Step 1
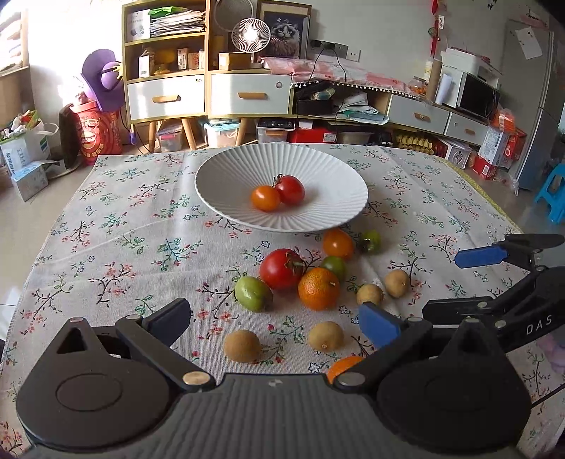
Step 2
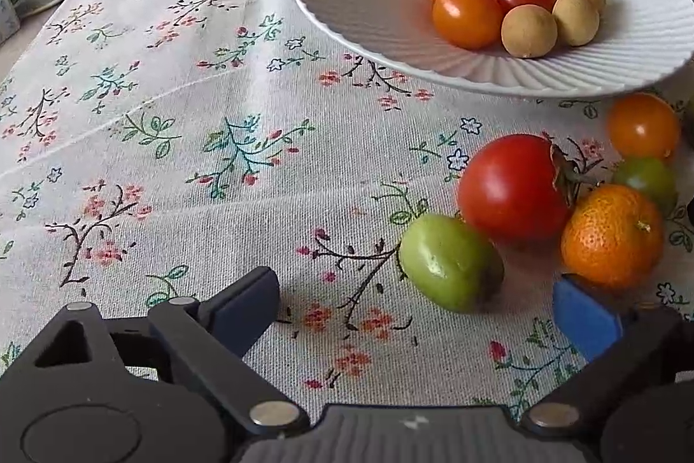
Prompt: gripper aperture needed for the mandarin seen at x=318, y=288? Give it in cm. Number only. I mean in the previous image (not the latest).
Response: 3.0

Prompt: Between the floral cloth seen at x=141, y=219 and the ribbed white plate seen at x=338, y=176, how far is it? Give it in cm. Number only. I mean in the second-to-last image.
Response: 22.5

